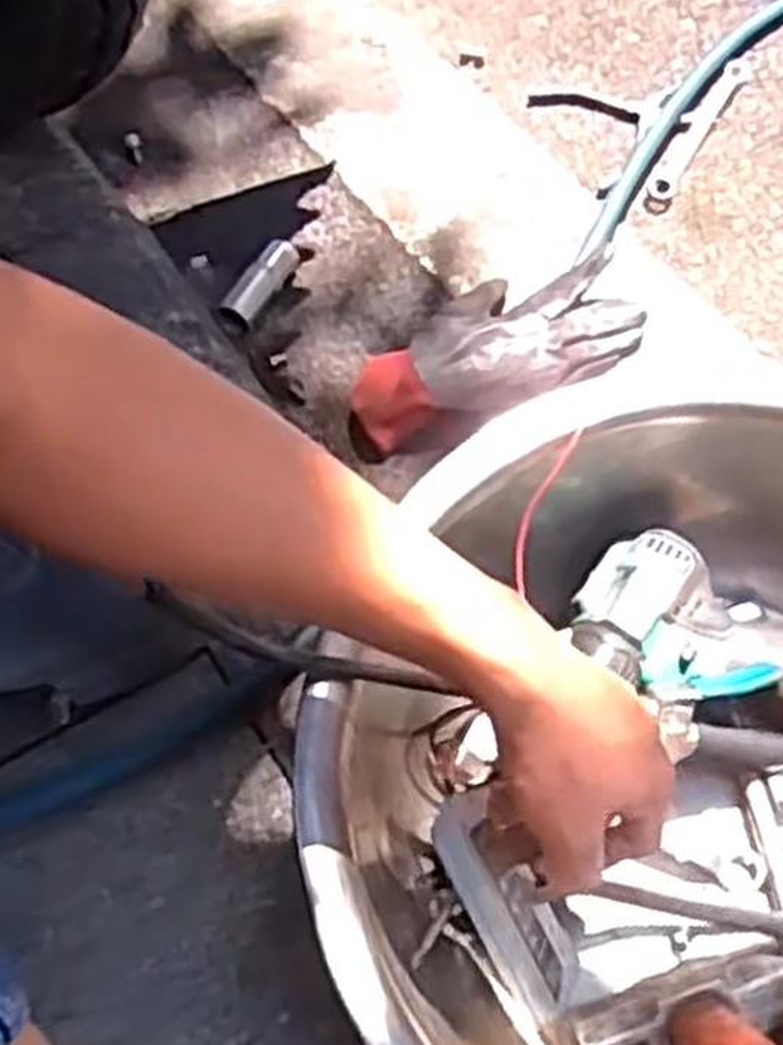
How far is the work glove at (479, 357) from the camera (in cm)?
79.9
